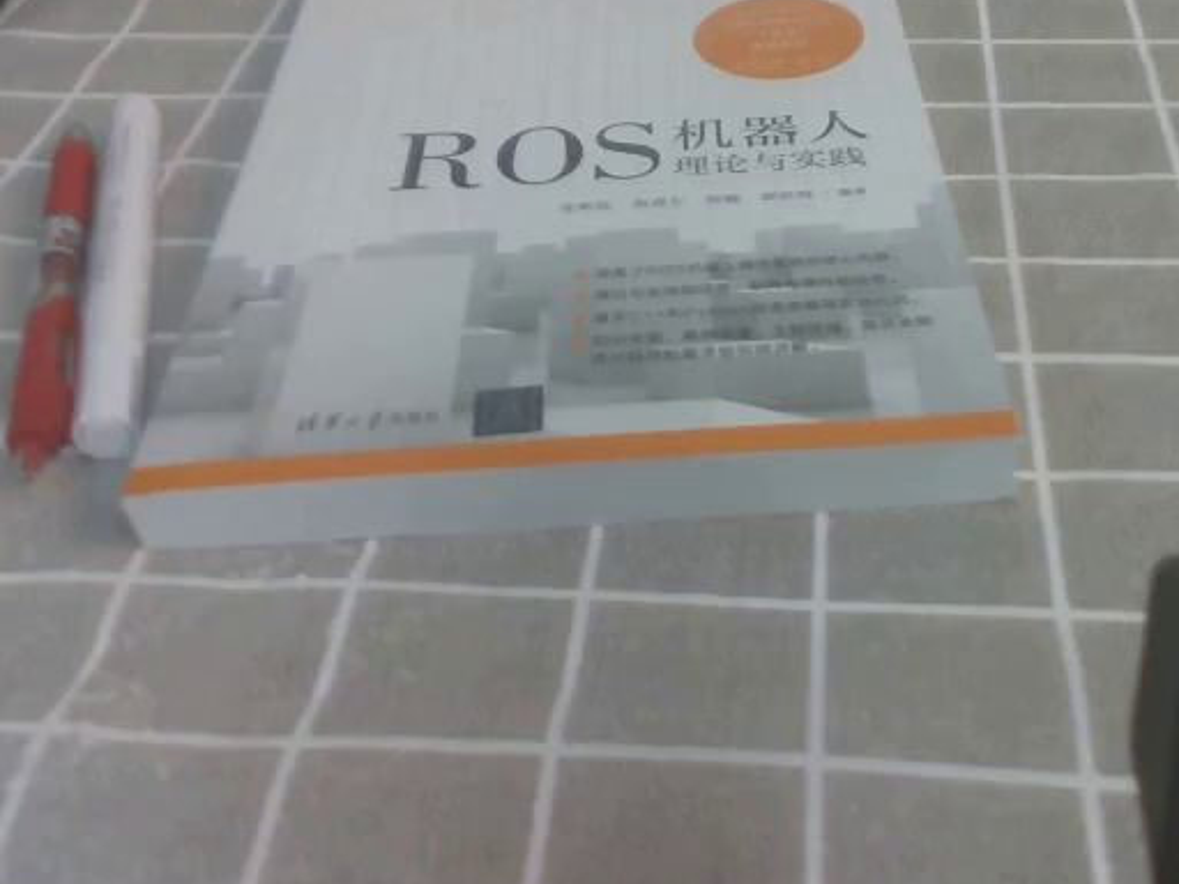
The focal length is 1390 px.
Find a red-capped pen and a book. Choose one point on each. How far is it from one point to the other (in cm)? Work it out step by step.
Red-capped pen: at (42, 404), depth ≈ 32.1 cm
Book: at (590, 238), depth ≈ 34.5 cm
Offset across the image ≈ 13.0 cm
Depth offset = 34.5 - 32.1 = 2.4 cm
Distance = √(offset across the image² + depth offset²) = √(13.0² + 2.4²) = 13.2 cm
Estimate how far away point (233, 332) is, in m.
0.325
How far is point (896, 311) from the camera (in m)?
0.319
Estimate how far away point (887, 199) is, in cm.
35.2
